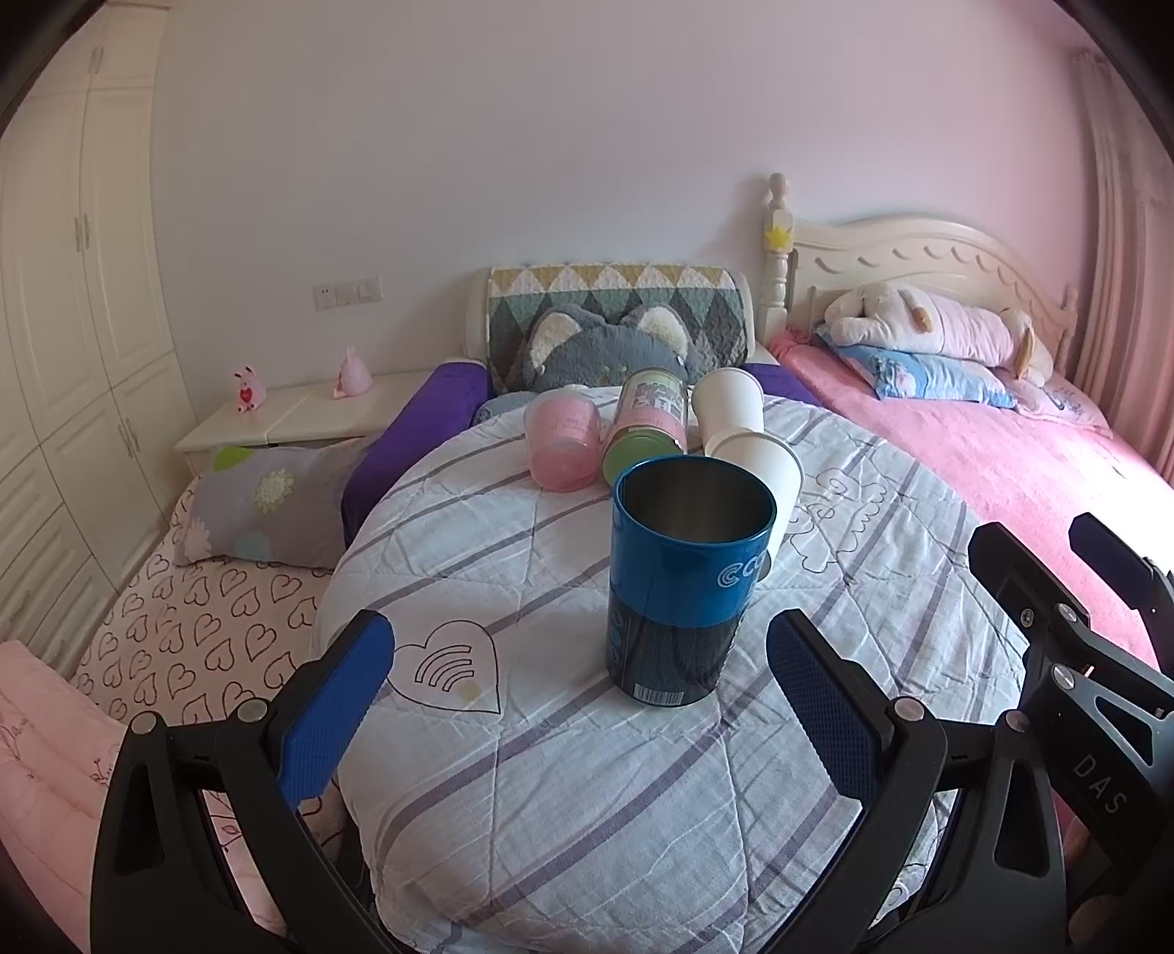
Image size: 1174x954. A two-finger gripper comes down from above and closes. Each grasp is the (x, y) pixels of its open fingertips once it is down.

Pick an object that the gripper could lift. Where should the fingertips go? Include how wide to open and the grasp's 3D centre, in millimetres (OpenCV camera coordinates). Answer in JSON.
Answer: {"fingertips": [[587, 538], [785, 569]], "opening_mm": 87, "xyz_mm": [46, 30, 185]}

